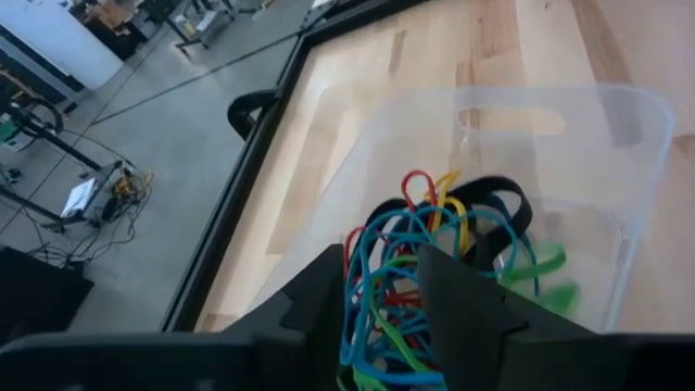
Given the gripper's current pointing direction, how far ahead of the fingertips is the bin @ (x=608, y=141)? 0.122 m.
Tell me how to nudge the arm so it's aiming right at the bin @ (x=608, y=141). Right: 0.152 m / up: 0.014 m.
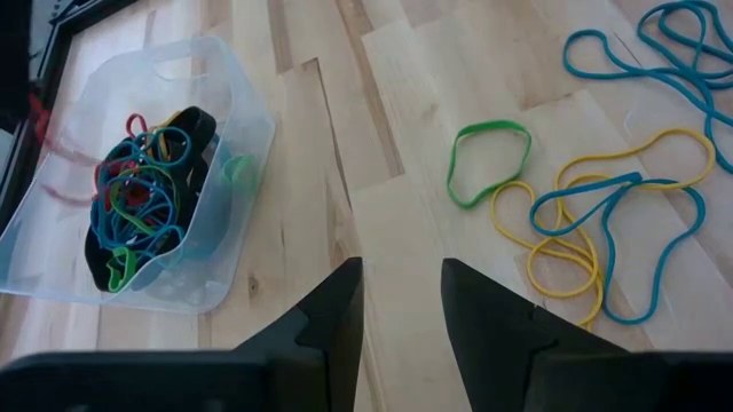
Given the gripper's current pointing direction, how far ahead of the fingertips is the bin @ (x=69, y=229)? 0.235 m.
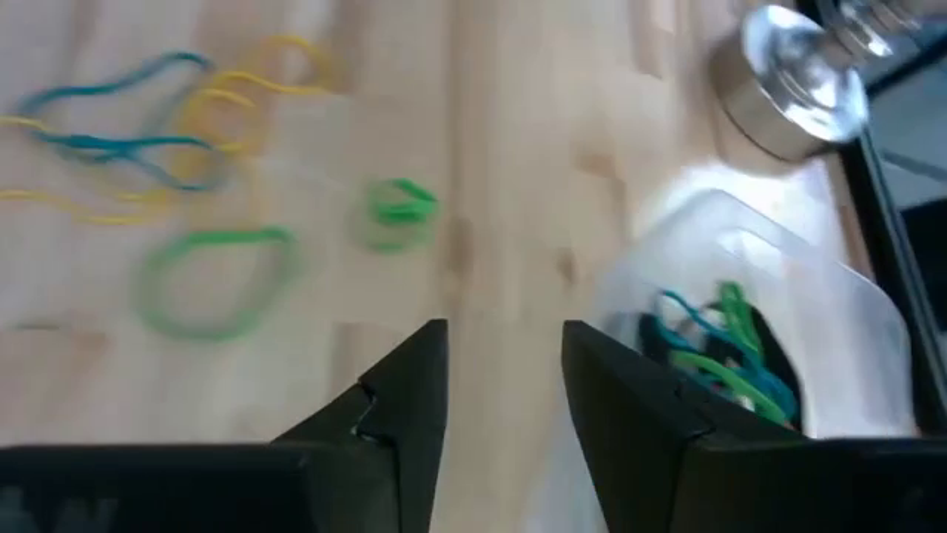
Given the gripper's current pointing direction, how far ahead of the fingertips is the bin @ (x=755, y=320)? 0.150 m.
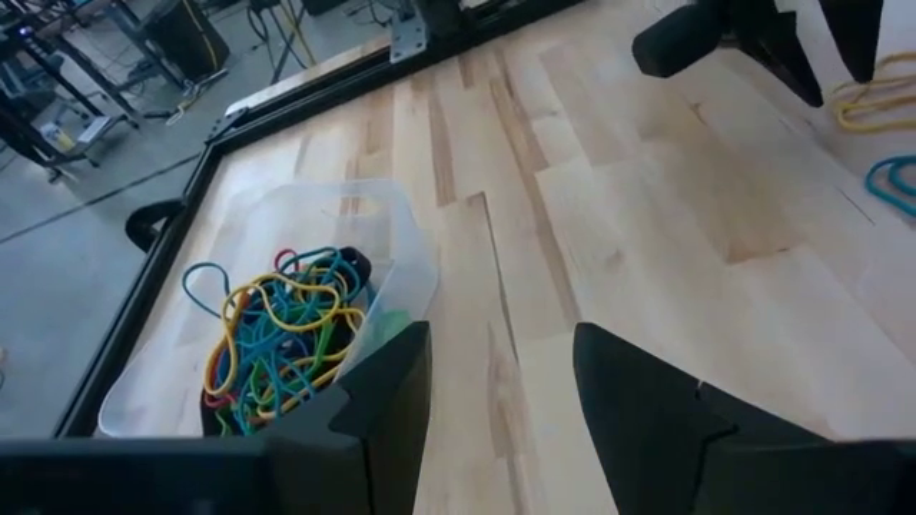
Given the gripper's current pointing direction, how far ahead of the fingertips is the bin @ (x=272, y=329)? 0.163 m.
